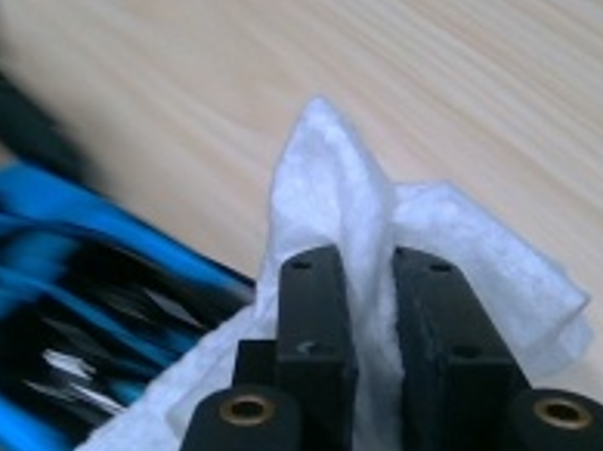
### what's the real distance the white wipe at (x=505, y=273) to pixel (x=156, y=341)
About 8.5 centimetres.

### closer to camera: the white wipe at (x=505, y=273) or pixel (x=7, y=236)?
The white wipe at (x=505, y=273).

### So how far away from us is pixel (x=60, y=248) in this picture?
About 16.4 centimetres.

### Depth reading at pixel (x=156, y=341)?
About 15.0 centimetres.

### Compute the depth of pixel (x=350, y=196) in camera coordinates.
About 9.7 centimetres.

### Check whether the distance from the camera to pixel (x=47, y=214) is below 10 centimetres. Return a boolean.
False

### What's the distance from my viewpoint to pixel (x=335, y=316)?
About 7.8 centimetres.

